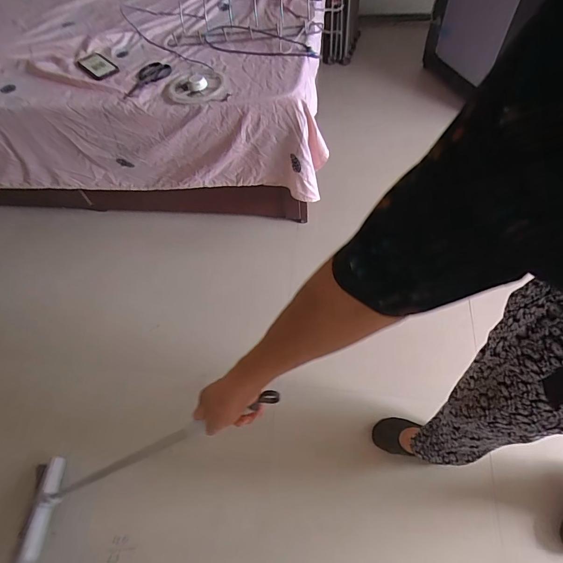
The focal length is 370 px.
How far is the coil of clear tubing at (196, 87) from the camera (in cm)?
103.6
